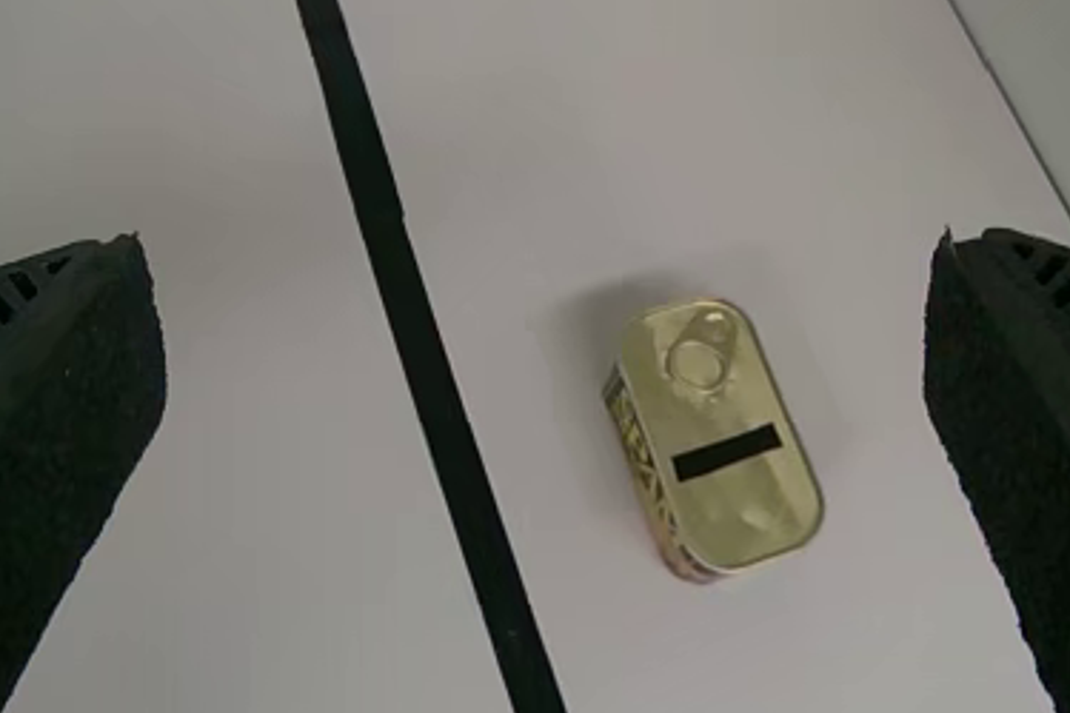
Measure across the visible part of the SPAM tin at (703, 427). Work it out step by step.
Real span ≈ 10.0 cm
Edges: (656, 309), (758, 563)
Span in the image = √((758 − 656)² + (563 − 309)²) = 274 px
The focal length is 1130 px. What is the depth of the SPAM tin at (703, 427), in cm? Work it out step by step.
Distance from the camera = focal length × real span / span in the image = 1130 × 10.0 / 274 = 41.2 cm
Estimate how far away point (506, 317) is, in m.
0.47
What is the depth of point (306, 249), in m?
0.47
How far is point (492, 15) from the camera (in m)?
0.54
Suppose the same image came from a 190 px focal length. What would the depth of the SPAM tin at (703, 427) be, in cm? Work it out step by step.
Distance from the camera = focal length × real span / span in the image = 190 × 10.0 / 274 = 6.9 cm
